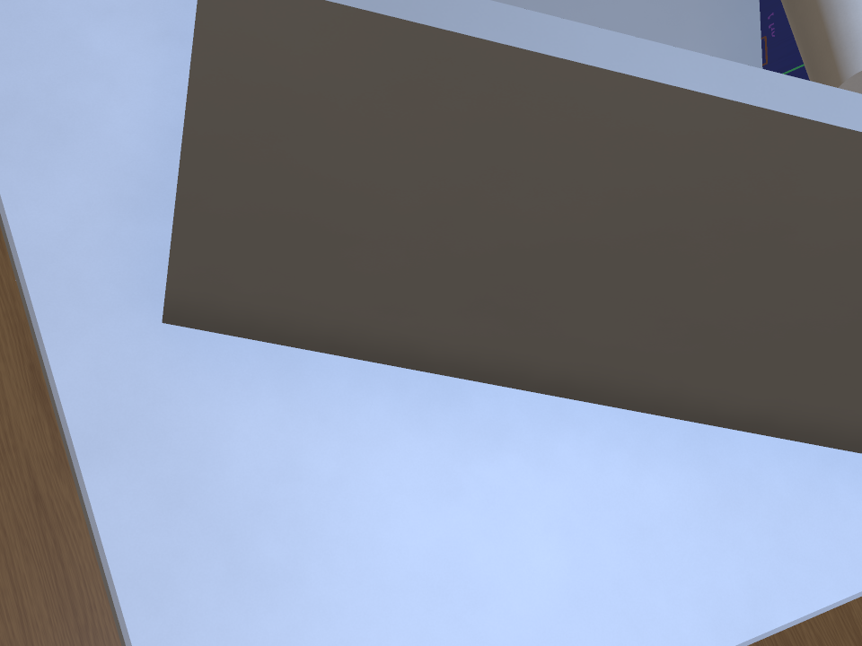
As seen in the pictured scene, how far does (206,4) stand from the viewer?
11.93 inches

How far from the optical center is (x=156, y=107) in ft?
1.73

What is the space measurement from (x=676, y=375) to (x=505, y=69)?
0.690 feet

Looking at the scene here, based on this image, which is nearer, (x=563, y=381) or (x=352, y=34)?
(x=352, y=34)

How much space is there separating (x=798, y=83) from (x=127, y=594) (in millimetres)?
299

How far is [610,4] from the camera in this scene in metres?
0.62

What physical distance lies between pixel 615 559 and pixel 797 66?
260 millimetres

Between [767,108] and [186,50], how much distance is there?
31.4 cm

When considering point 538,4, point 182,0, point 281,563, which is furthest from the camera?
point 538,4

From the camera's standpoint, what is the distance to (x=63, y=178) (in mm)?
500

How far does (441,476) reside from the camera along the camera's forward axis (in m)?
0.49

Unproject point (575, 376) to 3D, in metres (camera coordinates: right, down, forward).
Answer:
(0.062, 0.023, 0.496)

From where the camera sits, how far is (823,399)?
0.49 meters

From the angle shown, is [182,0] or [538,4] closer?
[182,0]

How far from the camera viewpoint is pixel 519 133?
0.34 m

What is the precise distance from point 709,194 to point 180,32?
295 millimetres

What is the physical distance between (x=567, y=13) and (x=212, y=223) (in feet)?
0.94

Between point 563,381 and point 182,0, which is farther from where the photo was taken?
point 182,0

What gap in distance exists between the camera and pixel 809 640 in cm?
152.3

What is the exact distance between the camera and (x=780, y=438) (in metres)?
0.54

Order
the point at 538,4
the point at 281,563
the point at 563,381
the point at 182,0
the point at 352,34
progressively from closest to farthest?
the point at 352,34, the point at 281,563, the point at 563,381, the point at 182,0, the point at 538,4

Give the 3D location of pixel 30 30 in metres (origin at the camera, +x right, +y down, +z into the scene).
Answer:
(-0.184, -0.134, 0.527)

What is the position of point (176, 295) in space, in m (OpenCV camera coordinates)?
(-0.102, -0.011, 0.460)
